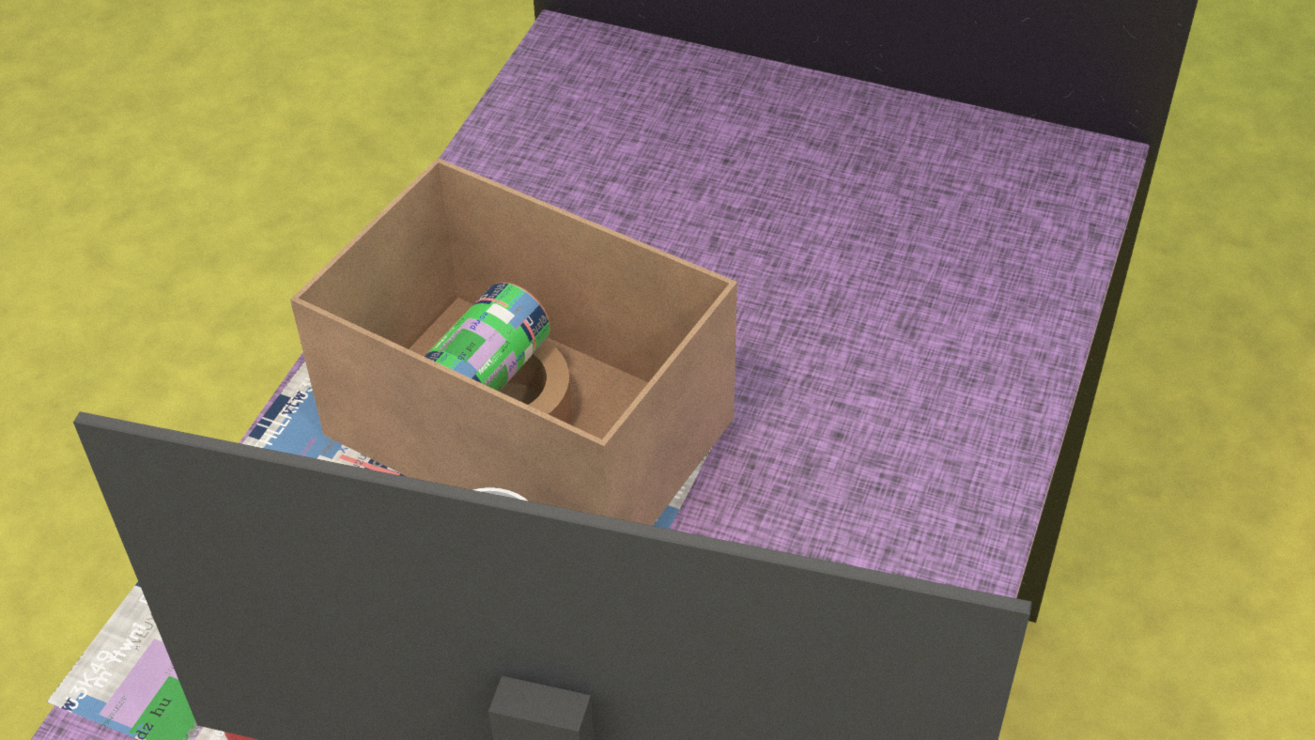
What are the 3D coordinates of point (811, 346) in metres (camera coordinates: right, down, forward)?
(0.140, -0.022, 1.589)

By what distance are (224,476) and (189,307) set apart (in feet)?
6.445

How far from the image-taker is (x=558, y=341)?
1.591m

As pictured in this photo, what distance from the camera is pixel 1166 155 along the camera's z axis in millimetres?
3052

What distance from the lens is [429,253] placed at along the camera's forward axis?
155.6 cm

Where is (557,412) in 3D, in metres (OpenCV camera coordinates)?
(-0.085, 0.036, 1.484)

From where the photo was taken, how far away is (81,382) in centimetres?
273.3

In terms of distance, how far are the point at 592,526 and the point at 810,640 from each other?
0.134 m

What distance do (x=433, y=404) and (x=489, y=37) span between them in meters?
2.037

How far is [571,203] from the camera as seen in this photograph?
172.3cm

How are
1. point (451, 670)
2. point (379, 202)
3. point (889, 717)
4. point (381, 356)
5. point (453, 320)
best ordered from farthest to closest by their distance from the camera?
point (379, 202) > point (453, 320) > point (381, 356) > point (451, 670) > point (889, 717)

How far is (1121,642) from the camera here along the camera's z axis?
2.382m

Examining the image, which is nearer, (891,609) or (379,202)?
(891,609)

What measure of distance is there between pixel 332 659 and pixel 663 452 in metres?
0.408

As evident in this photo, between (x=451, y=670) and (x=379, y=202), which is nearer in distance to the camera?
(x=451, y=670)

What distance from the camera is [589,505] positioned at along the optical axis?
1.361m

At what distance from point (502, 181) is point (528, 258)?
0.237 meters

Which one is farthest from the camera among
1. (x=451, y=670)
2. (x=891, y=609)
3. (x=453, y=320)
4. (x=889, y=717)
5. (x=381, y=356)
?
(x=453, y=320)

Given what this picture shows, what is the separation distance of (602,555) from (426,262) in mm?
693

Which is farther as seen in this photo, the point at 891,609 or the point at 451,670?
the point at 451,670

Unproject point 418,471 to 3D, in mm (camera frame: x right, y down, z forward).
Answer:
(-203, 86, 1477)

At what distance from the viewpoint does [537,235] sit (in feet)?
4.925

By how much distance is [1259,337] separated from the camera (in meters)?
2.758
